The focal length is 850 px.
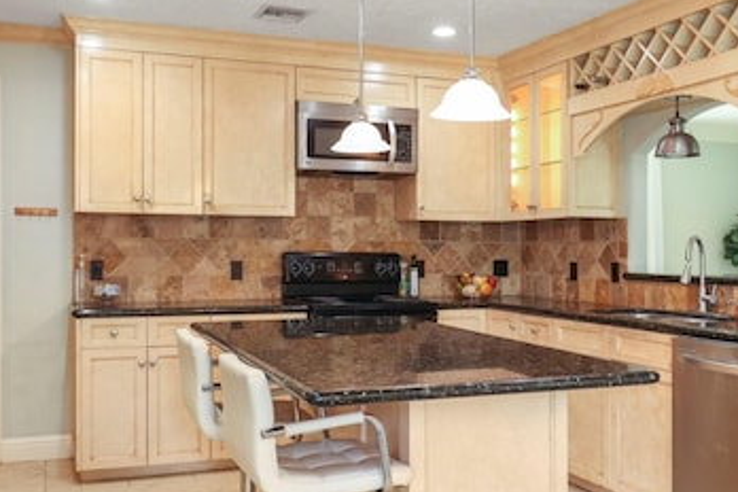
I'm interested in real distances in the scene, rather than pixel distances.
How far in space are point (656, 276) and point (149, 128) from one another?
2879 millimetres

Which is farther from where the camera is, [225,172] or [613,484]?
[225,172]

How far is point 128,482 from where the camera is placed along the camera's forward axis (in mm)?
4440

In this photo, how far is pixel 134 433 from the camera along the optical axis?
176 inches

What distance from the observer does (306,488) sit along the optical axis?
212 centimetres

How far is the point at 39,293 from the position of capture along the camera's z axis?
4.88m

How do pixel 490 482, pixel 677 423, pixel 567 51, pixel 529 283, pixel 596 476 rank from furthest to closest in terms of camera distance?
pixel 529 283
pixel 567 51
pixel 596 476
pixel 677 423
pixel 490 482

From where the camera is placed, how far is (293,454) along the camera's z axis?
2.46 meters

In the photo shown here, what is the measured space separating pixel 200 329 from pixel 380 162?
2.09 metres

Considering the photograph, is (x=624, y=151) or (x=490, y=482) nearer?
(x=490, y=482)

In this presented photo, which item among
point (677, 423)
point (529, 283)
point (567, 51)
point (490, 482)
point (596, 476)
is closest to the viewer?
point (490, 482)

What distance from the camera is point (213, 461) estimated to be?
15.2 feet

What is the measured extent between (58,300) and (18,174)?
28.9 inches

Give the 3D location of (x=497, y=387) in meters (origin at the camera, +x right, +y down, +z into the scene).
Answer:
(0.31, 0.34, 2.06)

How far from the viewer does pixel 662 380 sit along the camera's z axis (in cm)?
352

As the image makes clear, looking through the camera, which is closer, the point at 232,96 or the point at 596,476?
the point at 596,476

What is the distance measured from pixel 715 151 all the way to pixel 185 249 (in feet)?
11.8

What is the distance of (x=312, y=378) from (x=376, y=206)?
11.6 feet

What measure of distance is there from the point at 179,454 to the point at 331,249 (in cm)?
163

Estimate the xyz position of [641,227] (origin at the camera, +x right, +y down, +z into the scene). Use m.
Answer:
(1.57, -0.10, 4.89)

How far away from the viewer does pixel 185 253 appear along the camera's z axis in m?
5.12

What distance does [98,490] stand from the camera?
14.0 feet

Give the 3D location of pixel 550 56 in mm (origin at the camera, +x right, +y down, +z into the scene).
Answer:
(1054, -1099, 4978)
